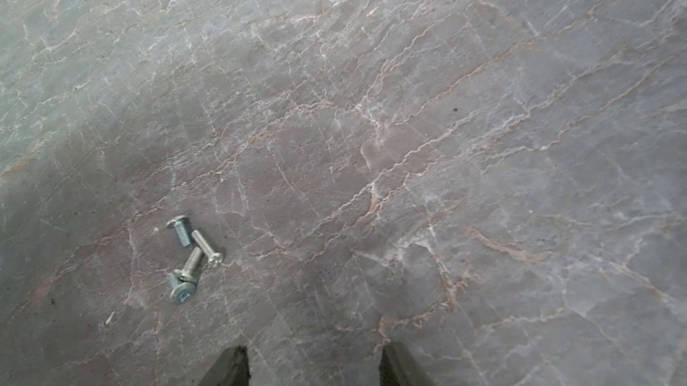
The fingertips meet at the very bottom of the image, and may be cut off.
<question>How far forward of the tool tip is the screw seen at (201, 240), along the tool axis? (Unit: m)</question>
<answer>Around 0.067 metres to go.</answer>
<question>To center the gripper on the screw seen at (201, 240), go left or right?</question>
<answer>Confirmed: left.</answer>
